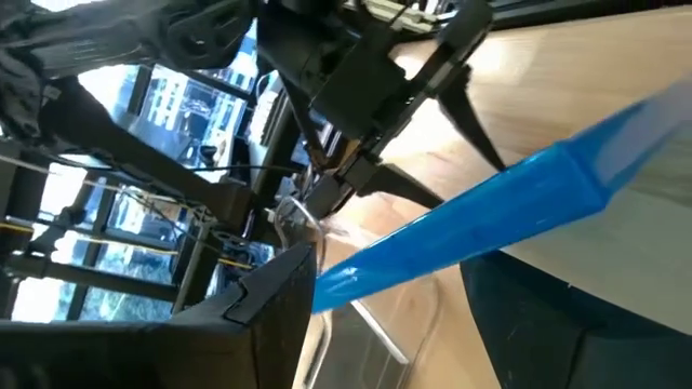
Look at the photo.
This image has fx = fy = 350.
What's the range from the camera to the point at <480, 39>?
approximately 23.4 centimetres
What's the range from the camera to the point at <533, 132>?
approximately 24.4 centimetres
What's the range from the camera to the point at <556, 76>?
approximately 24.2 centimetres
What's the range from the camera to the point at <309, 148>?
approximately 54.9 centimetres
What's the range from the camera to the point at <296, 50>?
approximately 23.6 centimetres
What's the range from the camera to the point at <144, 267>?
approximately 335.0 centimetres
